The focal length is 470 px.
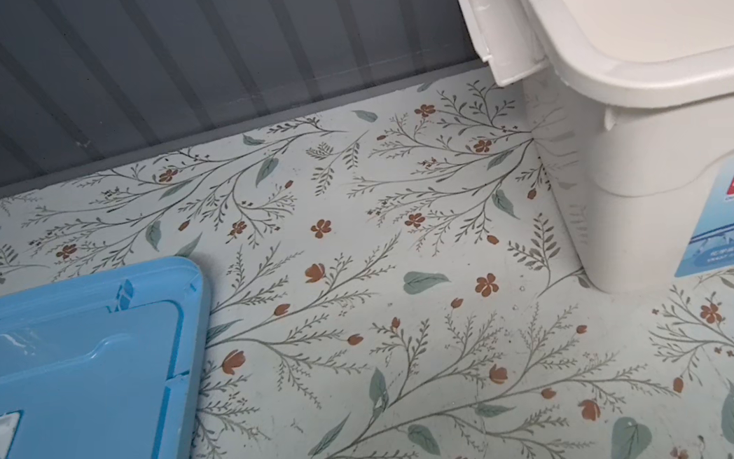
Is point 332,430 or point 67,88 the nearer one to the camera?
point 332,430

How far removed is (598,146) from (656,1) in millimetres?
226

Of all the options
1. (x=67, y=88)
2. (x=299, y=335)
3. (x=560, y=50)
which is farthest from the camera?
(x=67, y=88)

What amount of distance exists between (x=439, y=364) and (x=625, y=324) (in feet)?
0.39

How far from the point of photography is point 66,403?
35.3 centimetres

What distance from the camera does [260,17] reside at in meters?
0.47

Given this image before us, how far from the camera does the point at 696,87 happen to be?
0.13 m

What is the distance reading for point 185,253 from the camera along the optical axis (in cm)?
41.6

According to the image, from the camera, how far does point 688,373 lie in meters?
0.23

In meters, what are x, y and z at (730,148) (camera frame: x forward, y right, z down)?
(0.169, 0.152, -0.032)

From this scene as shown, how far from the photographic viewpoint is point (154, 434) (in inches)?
12.51

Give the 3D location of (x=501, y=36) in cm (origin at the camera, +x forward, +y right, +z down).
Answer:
(23.5, 7.0, -9.3)

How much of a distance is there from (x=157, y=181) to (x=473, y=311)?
1.057ft

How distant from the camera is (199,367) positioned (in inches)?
13.30

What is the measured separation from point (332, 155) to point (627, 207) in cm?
28.5

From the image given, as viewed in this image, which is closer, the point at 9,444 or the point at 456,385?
the point at 456,385

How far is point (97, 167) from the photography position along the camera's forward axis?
0.53 metres

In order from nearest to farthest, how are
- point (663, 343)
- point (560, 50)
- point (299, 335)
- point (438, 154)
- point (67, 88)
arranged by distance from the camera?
point (560, 50), point (663, 343), point (299, 335), point (438, 154), point (67, 88)

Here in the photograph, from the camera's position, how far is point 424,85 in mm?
467

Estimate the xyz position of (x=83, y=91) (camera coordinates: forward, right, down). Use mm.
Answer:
(517, -249, -119)

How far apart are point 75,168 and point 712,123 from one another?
0.59 m

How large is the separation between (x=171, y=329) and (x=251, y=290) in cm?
5.4

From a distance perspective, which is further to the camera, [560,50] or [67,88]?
[67,88]
